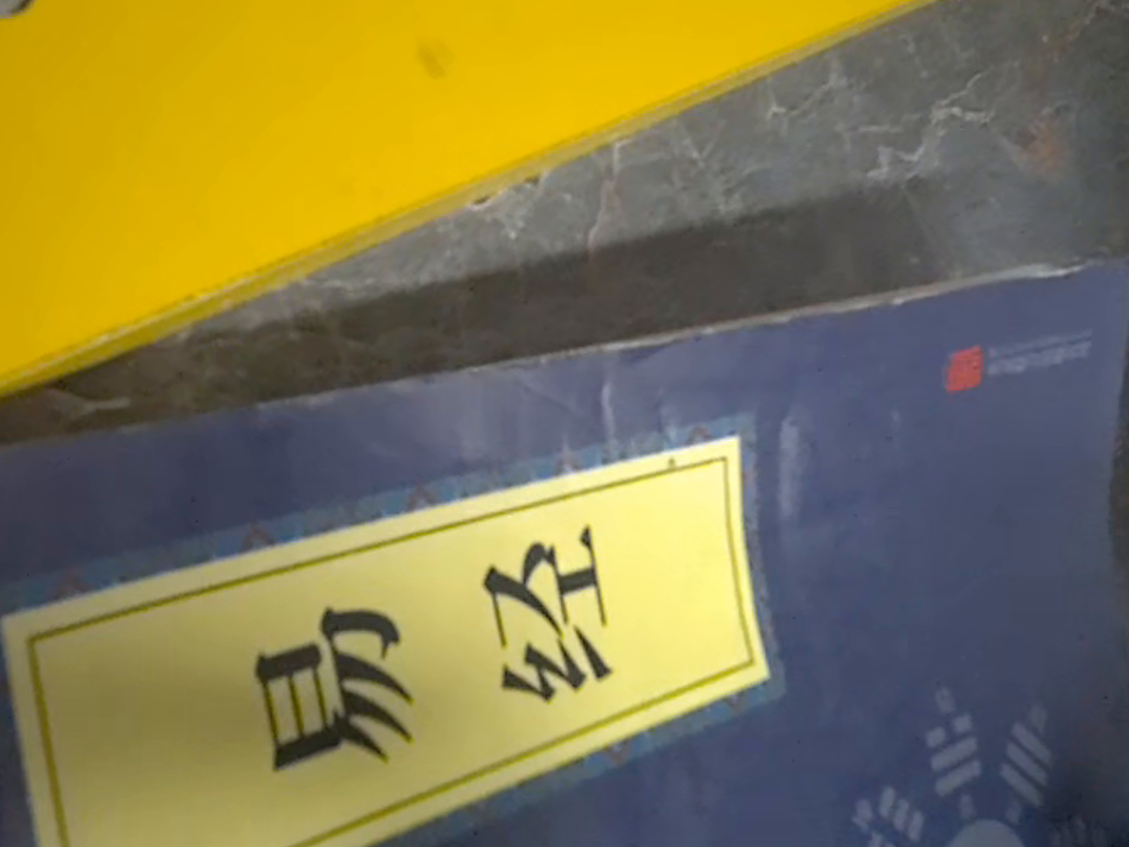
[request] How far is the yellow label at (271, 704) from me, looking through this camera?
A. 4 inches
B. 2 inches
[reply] A
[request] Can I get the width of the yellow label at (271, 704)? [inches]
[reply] 1 inch
